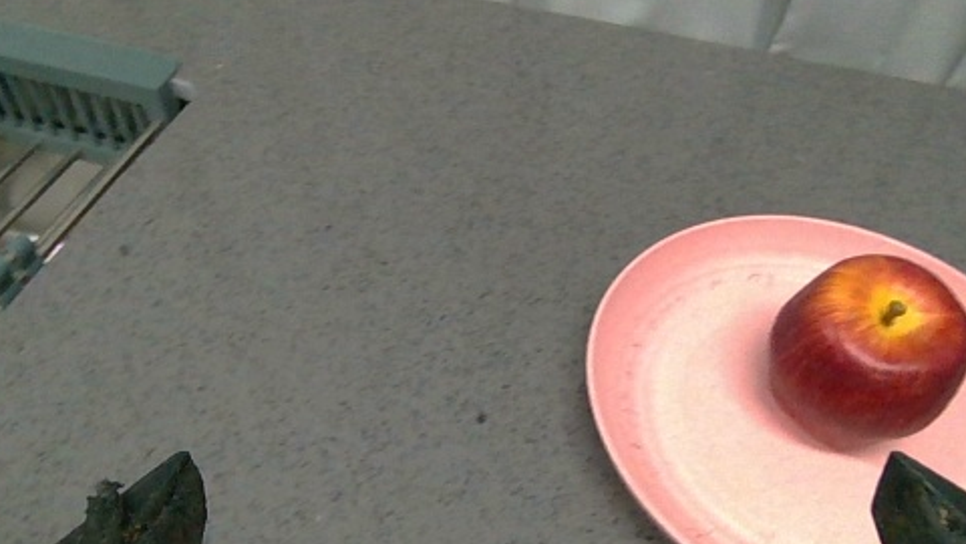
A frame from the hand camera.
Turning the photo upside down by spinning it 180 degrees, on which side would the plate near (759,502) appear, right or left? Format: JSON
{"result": "left"}
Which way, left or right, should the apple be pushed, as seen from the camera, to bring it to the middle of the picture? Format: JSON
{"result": "left"}
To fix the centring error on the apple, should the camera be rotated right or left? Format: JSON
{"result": "right"}
